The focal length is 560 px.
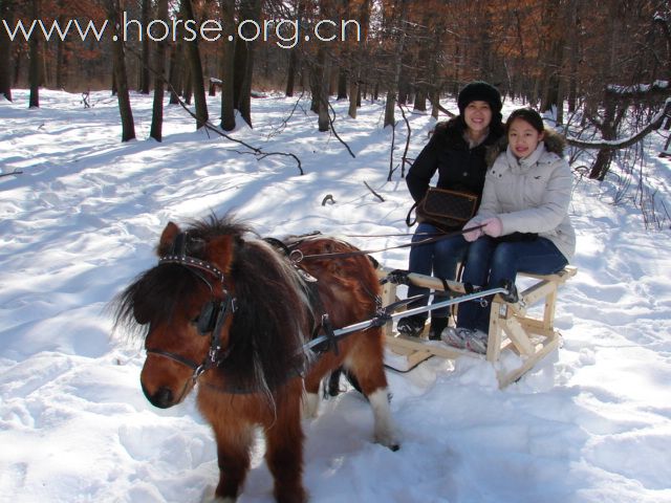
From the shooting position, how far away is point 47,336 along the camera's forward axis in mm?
3799

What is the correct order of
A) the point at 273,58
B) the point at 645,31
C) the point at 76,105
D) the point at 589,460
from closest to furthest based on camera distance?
the point at 589,460, the point at 273,58, the point at 645,31, the point at 76,105

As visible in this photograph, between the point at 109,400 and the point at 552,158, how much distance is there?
2.97 meters

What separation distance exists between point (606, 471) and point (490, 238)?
152 cm

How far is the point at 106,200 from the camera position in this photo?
7699 millimetres

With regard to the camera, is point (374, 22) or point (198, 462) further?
point (374, 22)

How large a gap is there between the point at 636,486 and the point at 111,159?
10028 mm

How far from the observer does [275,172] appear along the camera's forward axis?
9961 millimetres

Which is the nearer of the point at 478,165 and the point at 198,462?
the point at 198,462

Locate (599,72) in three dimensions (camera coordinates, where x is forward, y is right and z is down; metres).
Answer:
(7.51, 3.55, -2.41)

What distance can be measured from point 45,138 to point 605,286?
12344mm

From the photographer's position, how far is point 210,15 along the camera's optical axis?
9.92 m

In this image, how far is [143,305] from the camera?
1.82 meters

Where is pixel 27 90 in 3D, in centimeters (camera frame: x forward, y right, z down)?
(2722, -1500, -785)

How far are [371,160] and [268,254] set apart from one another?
32.2 feet

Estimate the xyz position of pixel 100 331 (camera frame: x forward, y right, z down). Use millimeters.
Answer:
(3918, -1652, 563)

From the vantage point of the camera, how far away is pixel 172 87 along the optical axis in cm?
343

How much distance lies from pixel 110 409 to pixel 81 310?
1446 millimetres

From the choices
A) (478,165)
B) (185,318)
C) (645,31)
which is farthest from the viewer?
(645,31)

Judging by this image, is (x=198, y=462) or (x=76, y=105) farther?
(x=76, y=105)

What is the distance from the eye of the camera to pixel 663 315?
478 centimetres

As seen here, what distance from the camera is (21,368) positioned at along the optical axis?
336cm

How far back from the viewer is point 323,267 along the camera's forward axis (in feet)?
9.02
